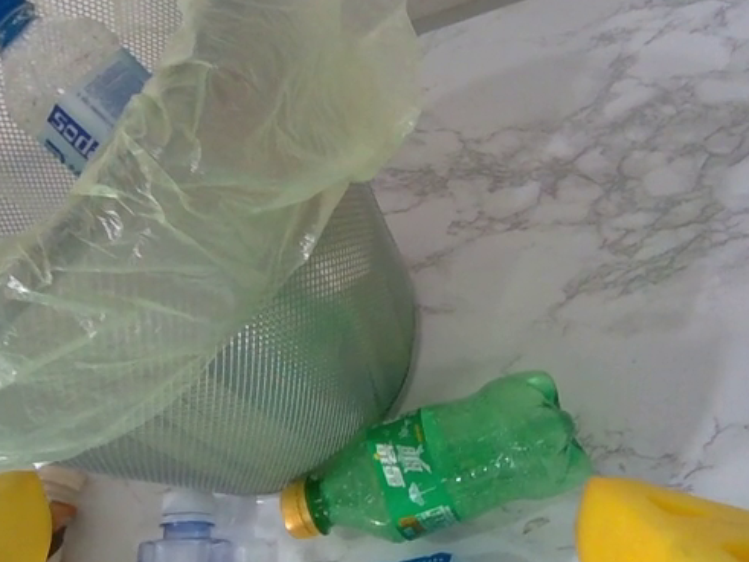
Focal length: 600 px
**Sorting the green bottle at pixel (423,472) and the blue-capped bottle at pixel (70,75) by pixel x in ascending order, which comes first, the blue-capped bottle at pixel (70,75) or the green bottle at pixel (423,472)?**
the blue-capped bottle

**Of the blue-capped bottle at pixel (70,75) or the green bottle at pixel (423,472), which one would someone be wrong to call the one on the left in this photo?**
the green bottle

**Scanning the photo bottom row first and moving up, which gets encountered later, the blue-capped bottle at pixel (70,75) or the green bottle at pixel (423,472)?**
the blue-capped bottle

